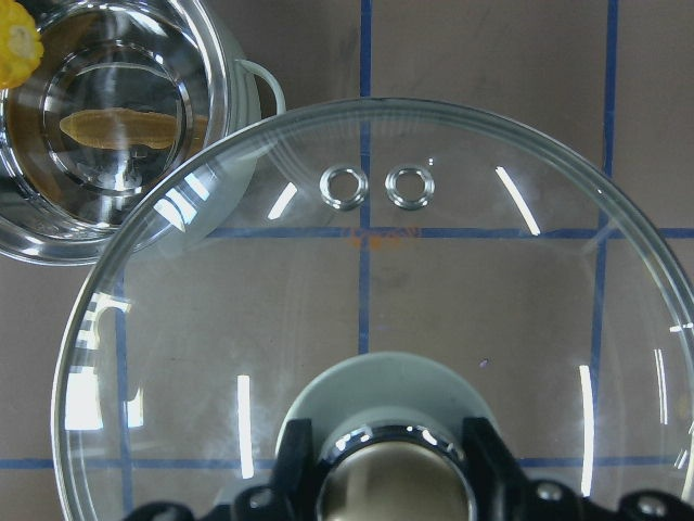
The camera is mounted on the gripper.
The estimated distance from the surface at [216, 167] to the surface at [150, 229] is 0.039 m.
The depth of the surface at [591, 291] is 0.486 m.
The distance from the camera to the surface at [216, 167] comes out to 0.210 m.
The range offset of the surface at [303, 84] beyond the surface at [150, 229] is 0.262 m.
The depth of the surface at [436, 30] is 0.472 m.
